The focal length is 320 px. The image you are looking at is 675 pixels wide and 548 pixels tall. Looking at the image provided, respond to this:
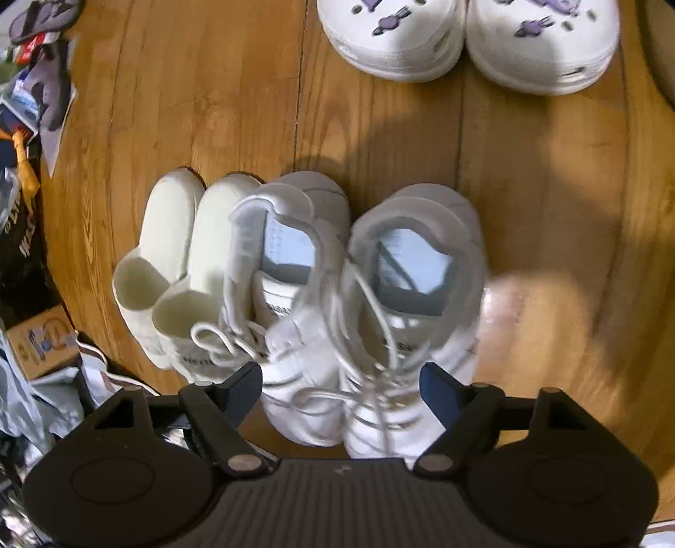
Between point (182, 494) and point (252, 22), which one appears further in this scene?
point (252, 22)

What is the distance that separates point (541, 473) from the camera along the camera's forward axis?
4.4cm

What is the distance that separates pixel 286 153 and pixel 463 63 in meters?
0.164

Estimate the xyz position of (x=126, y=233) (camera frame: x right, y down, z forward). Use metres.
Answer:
(-0.301, -0.062, 0.398)

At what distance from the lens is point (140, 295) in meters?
0.326

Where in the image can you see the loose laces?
(365, 335)

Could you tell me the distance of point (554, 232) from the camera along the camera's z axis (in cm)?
19.6

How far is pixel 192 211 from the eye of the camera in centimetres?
29.9

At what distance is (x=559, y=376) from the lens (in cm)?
21.4

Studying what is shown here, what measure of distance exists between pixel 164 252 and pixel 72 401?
30.30 inches

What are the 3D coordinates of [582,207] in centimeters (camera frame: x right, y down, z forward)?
(17.3, -5.0, 18.3)

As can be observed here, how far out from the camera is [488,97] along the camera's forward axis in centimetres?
19.2

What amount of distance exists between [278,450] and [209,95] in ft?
1.414

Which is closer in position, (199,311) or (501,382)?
(501,382)

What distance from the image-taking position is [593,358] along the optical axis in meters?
0.198

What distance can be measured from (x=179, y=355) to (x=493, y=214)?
290 mm

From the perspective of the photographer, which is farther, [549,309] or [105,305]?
[105,305]

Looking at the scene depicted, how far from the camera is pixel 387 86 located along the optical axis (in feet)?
0.725
